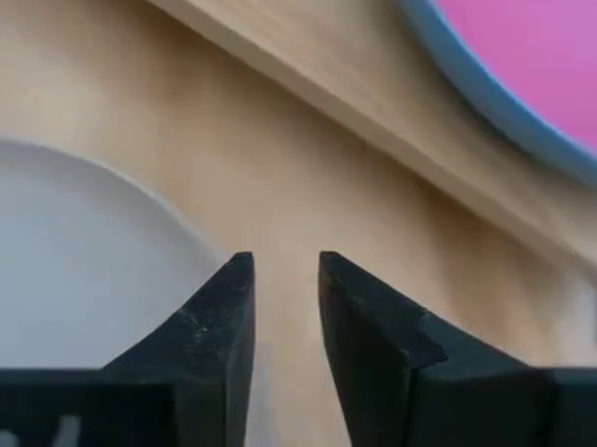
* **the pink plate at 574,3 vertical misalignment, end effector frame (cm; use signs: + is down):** -6.0
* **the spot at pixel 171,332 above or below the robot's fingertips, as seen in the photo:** below
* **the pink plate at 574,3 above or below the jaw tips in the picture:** above
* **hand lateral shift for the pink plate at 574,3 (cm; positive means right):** 14.3
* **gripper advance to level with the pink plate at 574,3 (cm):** 13.9
